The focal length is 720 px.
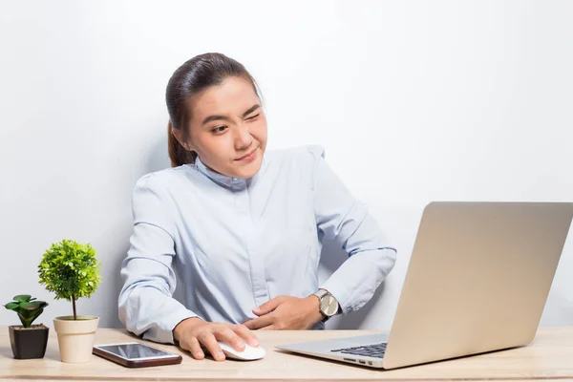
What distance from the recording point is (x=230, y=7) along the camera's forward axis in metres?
2.14

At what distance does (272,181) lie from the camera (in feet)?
6.68

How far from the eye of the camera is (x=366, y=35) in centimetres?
216

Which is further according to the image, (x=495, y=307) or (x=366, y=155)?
(x=366, y=155)

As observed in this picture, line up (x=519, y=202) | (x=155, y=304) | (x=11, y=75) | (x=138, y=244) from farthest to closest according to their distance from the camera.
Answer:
1. (x=11, y=75)
2. (x=138, y=244)
3. (x=155, y=304)
4. (x=519, y=202)

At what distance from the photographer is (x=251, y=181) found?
201 centimetres

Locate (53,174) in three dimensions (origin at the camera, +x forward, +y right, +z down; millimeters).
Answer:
(2125, -685, -49)

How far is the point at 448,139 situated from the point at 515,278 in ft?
3.64

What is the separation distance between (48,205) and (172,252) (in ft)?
1.77

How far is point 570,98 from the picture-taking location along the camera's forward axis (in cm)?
220

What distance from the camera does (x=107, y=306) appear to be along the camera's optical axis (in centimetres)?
217

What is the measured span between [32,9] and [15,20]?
0.06m

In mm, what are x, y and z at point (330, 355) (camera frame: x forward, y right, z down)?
(1074, 66, 244)

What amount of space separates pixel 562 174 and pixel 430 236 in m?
1.41

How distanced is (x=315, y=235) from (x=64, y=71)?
2.88ft

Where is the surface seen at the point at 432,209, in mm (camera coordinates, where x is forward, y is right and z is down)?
(941, 189, 24)

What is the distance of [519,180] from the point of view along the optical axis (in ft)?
7.21

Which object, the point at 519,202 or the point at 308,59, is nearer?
the point at 519,202

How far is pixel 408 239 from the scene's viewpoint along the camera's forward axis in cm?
219

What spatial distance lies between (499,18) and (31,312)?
1.64 metres

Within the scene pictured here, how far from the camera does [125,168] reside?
2.13 m

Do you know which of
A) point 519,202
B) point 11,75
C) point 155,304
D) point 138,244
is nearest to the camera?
point 519,202

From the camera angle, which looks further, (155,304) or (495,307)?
(155,304)
